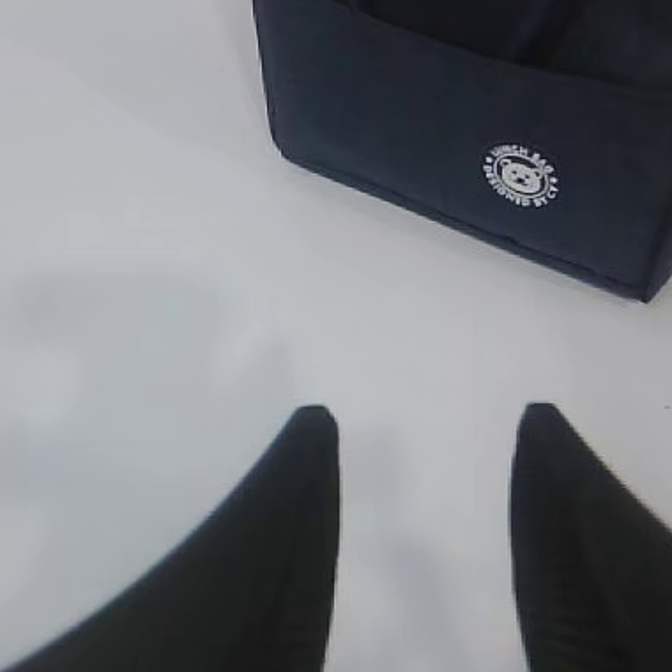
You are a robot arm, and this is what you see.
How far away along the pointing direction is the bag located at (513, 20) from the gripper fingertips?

23.1 centimeters.

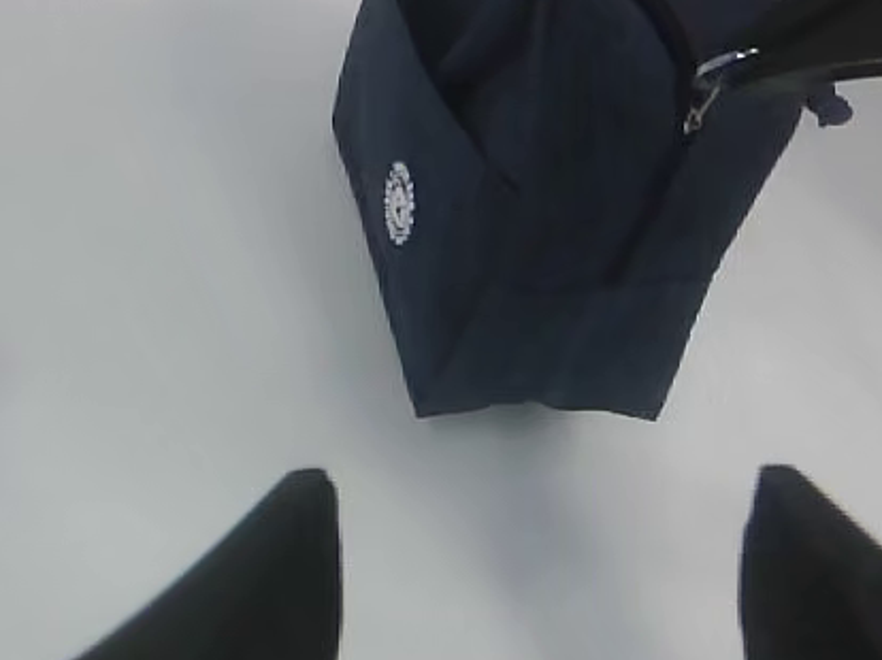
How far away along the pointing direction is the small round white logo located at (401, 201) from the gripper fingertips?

30.3 centimeters.

